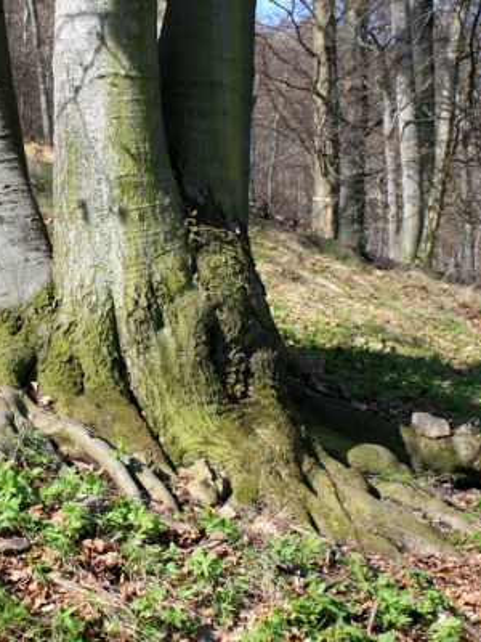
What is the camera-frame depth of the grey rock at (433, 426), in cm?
584.8
